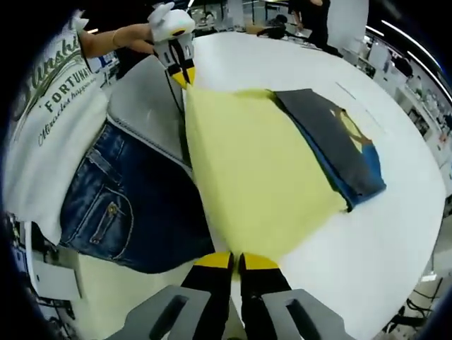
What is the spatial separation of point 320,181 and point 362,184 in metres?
0.09

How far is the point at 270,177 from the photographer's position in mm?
212

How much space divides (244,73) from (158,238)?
52.4cm

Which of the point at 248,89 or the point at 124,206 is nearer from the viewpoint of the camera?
the point at 124,206

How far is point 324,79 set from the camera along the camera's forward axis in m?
0.38

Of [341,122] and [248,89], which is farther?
[248,89]

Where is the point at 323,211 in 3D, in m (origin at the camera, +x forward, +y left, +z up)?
(0.190, -0.132, -0.042)

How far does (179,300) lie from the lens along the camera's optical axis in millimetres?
50

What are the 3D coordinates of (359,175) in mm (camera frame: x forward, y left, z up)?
(203, -230, 13)

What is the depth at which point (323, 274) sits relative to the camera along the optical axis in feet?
0.53

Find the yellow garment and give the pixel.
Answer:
[261,177]

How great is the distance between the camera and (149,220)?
0.657ft

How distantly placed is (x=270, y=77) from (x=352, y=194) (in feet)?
1.34

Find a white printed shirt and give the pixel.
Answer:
(49, 134)

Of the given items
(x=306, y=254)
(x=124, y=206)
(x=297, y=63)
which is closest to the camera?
(x=124, y=206)

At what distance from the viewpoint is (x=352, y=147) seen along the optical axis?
231 millimetres

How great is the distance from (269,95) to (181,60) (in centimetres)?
22.0

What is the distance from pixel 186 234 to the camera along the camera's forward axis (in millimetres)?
302

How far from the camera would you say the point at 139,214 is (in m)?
0.18
